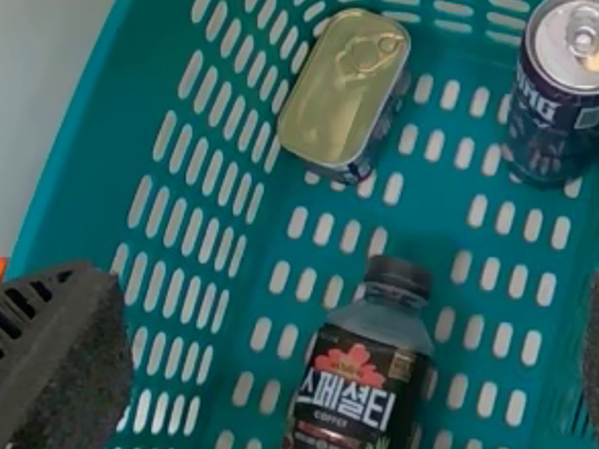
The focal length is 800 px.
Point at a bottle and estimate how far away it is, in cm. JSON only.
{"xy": [350, 419], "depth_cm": 41.3}
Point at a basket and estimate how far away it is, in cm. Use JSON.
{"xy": [64, 194], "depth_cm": 31.5}
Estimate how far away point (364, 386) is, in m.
0.42
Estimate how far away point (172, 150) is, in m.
0.39
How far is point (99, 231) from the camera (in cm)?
34.5
